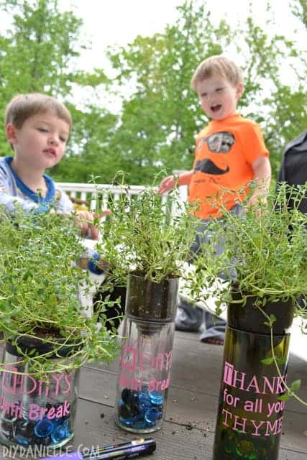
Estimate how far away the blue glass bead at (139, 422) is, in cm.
66.4
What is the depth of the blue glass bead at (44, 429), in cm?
56.7
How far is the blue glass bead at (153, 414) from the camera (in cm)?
67.1
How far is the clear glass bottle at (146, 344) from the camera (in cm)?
66.5
